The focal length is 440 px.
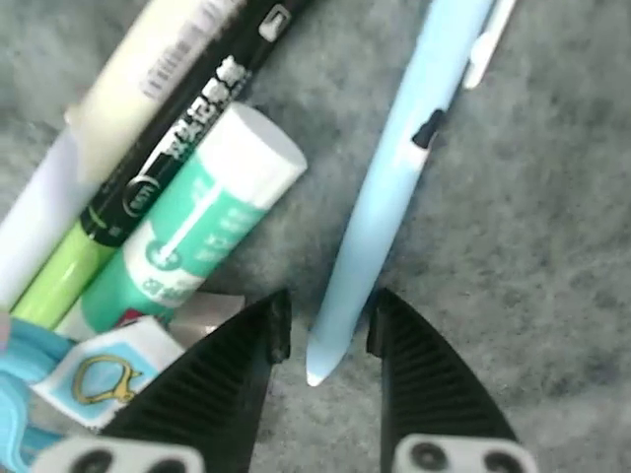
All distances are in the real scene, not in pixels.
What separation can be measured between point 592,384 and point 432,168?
84mm

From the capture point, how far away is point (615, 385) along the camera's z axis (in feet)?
0.427

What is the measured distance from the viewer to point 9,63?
0.093 metres

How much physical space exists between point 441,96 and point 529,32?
2.2cm

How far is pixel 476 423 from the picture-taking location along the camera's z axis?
83 mm

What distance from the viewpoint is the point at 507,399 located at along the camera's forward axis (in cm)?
13.3

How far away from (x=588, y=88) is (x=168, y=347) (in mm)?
104

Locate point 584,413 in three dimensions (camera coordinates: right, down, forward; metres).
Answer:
(0.079, 0.054, 0.135)

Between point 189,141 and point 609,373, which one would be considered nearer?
point 189,141

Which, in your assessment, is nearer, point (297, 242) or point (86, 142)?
point (86, 142)

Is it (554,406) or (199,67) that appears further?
(554,406)

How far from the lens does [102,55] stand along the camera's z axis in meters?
0.092

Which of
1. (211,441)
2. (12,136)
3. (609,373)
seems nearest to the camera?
(211,441)

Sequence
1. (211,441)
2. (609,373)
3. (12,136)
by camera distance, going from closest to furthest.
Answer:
1. (211,441)
2. (12,136)
3. (609,373)

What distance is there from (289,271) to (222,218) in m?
0.031

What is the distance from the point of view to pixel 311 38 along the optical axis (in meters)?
0.090

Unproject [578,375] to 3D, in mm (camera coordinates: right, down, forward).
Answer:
(73, 40, 129)

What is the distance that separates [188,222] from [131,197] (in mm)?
15

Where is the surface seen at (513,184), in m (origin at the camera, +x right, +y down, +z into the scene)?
(0.044, -0.012, 0.104)

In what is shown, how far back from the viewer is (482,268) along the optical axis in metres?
0.114

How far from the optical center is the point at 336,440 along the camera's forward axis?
0.467ft

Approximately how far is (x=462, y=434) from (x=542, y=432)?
77 mm

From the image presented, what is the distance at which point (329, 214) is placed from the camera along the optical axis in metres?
0.108
